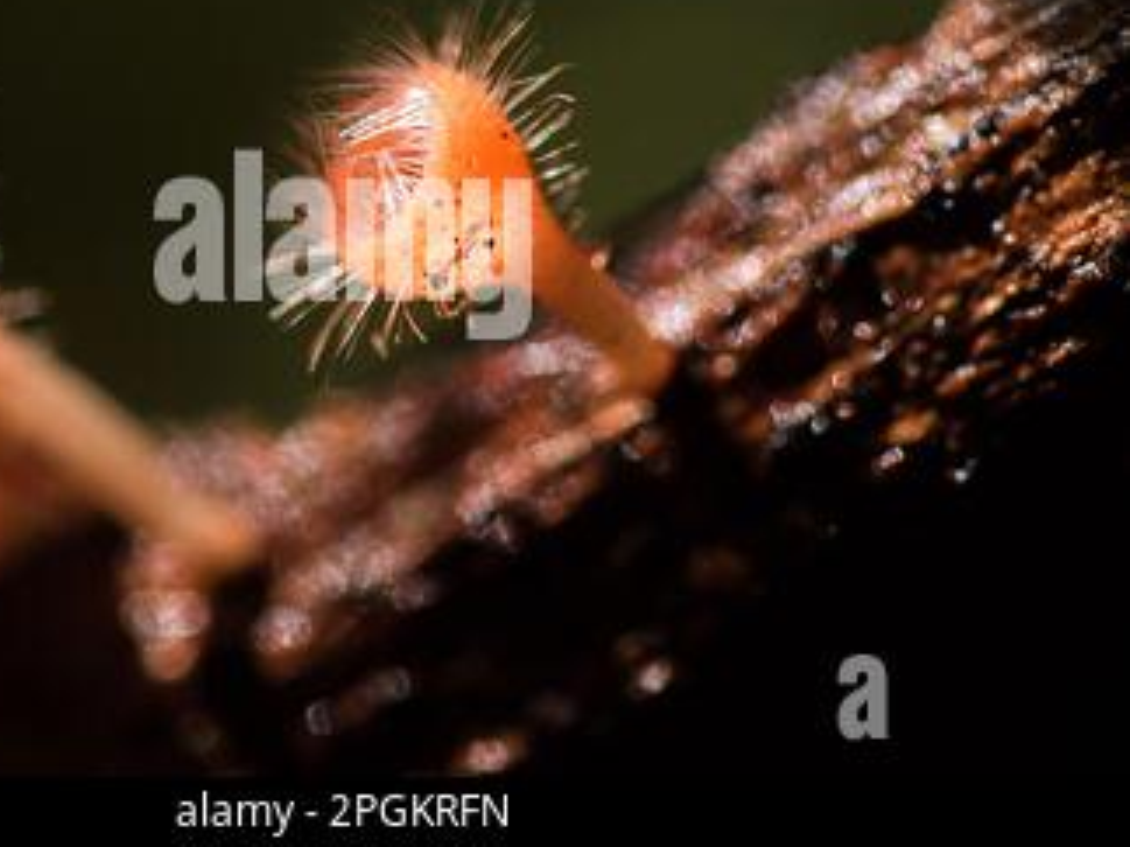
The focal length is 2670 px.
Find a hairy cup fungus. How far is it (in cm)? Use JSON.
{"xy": [456, 197], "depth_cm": 11.4}
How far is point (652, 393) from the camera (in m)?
0.127
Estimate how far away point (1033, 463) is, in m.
0.117
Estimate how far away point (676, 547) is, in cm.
12.5
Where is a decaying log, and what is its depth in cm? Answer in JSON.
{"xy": [753, 446], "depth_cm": 12.3}
